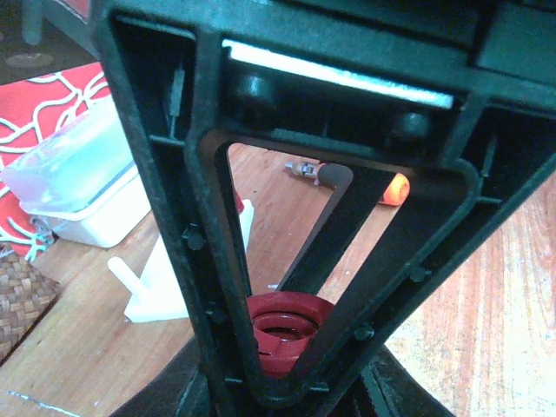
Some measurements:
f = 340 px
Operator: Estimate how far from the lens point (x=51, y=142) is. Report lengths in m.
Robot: 0.470m
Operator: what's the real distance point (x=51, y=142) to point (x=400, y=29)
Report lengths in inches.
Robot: 21.9in
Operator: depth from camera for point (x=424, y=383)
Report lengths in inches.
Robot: 9.3in
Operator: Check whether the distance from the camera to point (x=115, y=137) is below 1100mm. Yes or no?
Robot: yes
